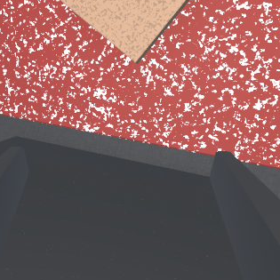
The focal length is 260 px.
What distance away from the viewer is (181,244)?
72.9 cm

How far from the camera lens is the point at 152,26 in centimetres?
27.4

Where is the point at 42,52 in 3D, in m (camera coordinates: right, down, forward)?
(-0.128, -0.114, 0.315)

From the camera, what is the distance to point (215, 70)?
29.8 cm

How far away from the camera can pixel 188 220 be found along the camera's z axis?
85.3 centimetres

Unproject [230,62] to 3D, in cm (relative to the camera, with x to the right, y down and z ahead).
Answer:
(10.0, -8.8, 29.4)

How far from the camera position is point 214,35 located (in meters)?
0.290

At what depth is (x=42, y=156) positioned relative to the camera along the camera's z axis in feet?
3.797

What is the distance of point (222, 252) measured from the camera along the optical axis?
734 millimetres

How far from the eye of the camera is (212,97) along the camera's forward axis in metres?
0.304

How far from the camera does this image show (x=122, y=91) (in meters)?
0.315
